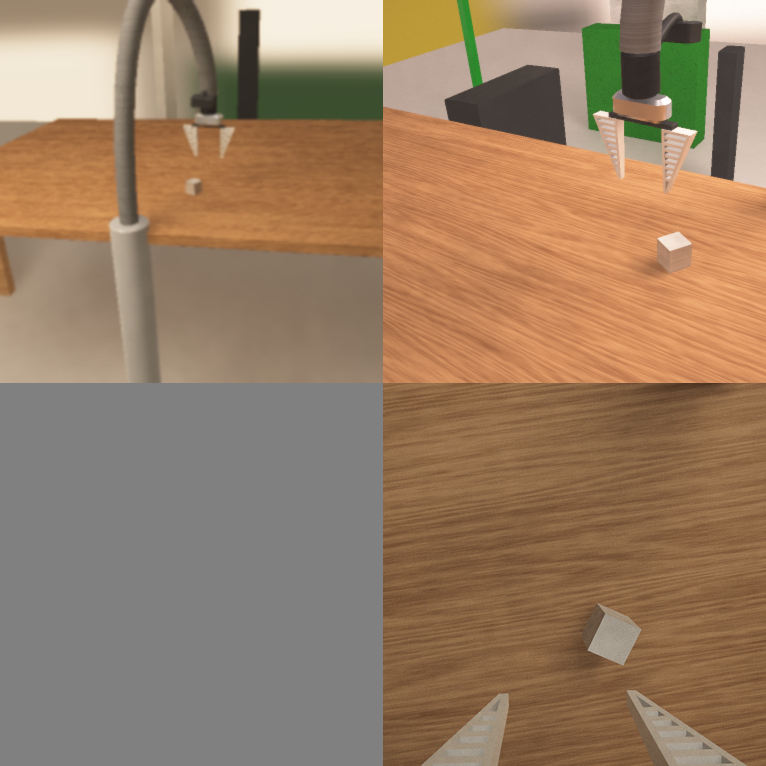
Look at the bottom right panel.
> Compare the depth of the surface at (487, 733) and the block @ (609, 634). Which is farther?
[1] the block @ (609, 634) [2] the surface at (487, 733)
1
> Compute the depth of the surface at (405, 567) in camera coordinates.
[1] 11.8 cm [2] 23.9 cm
2
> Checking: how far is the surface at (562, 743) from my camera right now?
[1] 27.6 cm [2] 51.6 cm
1
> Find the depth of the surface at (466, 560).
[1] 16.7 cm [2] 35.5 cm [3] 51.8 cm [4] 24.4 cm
4
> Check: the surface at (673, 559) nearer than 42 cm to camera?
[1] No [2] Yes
2
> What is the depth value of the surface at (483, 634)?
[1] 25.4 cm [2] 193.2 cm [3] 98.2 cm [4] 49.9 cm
1
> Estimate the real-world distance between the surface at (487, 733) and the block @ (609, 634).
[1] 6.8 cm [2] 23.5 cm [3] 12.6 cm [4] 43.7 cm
3
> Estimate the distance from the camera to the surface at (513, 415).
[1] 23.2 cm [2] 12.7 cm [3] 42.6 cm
1
